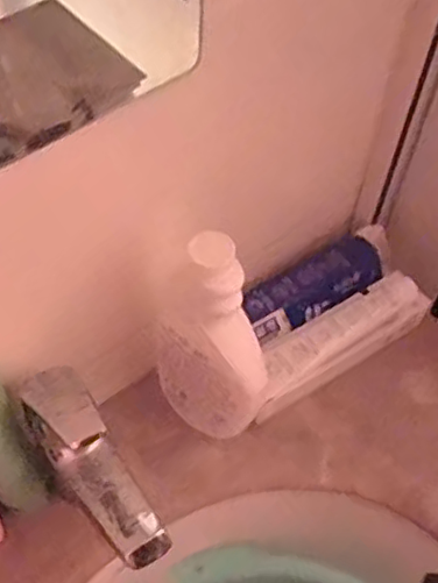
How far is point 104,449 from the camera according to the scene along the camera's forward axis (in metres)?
0.496

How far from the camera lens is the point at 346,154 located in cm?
68.3

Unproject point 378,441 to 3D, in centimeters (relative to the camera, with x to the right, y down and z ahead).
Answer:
(13.9, 13.2, 61.6)

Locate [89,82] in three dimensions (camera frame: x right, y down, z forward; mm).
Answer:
(-152, -241, 864)

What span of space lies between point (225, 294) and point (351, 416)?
0.705 feet

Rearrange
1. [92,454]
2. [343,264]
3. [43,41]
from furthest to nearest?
[43,41] → [343,264] → [92,454]

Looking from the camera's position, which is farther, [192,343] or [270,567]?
[270,567]

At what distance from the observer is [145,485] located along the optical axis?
0.580 metres

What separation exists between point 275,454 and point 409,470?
0.115m

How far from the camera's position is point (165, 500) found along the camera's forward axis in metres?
0.572

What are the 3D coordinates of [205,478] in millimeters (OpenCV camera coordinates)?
(-11, 157, 581)

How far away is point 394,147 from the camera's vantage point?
66.9cm

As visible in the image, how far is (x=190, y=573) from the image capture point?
61.2 centimetres

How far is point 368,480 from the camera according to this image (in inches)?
23.42

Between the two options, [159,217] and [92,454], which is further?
[159,217]

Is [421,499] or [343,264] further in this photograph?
[343,264]

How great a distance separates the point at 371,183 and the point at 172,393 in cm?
27.9

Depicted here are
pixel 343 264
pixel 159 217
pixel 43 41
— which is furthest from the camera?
pixel 43 41

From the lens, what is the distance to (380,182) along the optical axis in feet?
2.284

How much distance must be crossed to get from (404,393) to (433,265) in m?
0.143

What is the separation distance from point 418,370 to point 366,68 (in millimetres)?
268

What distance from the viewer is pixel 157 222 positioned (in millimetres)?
563

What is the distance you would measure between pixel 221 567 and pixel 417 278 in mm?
349
